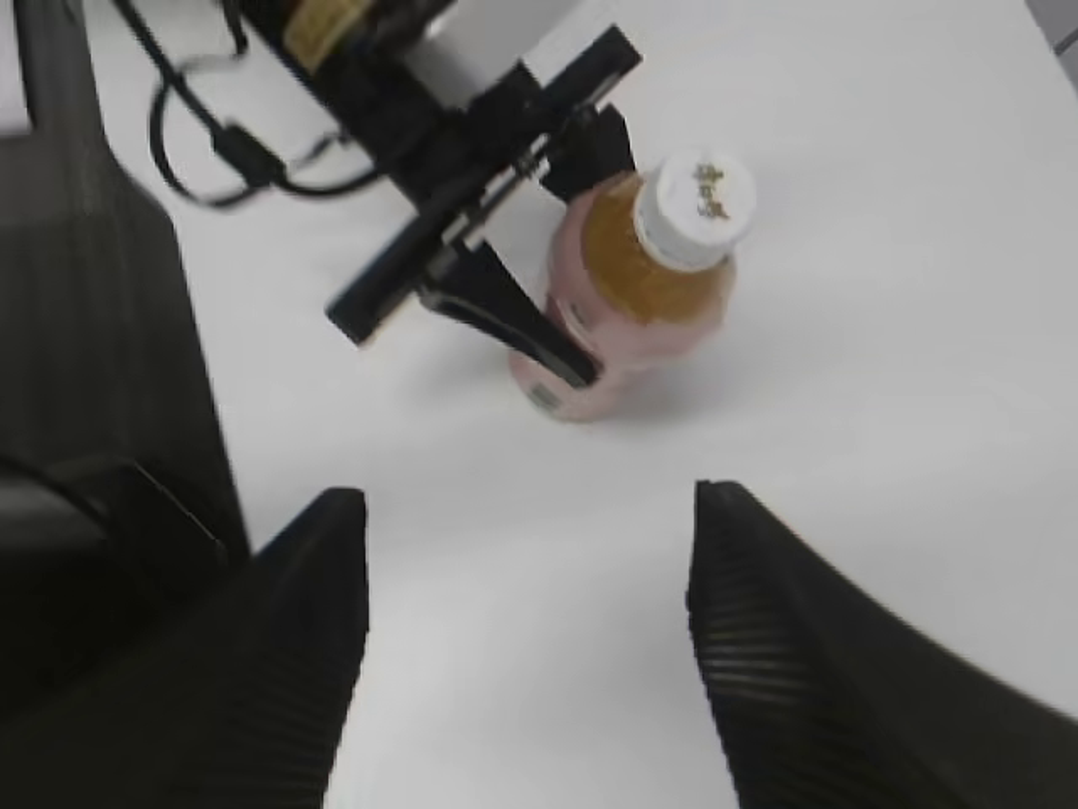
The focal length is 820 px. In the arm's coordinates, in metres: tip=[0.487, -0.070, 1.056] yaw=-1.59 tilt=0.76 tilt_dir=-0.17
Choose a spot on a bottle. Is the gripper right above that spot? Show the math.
Bottle: at (637, 305)
Where the gripper would land: (439, 620)
Error right in the picture: about 0.051 m
Error up in the picture: about 0.089 m
Picture right, in the arm's axes = (cos(yaw), sin(yaw)) = (cos(-1.59), sin(-1.59)) = (-0.019, -1.000)
Picture up, in the arm's axes = (-sin(yaw), cos(yaw)) = (1.000, -0.019)
Move = error right * picture right + error up * picture up = 0.051 * (-0.019, -1.000) + 0.089 * (1.000, -0.019) = (0.088, -0.053) m
Target = tip + move = (0.487, -0.070) + (0.088, -0.053) = (0.575, -0.123) m
Length of the move = sqrt(0.088^2 + (-0.053)^2) = 0.103 m
Lined up (within 0.02 m)? 0.103 >= 0.02, so no
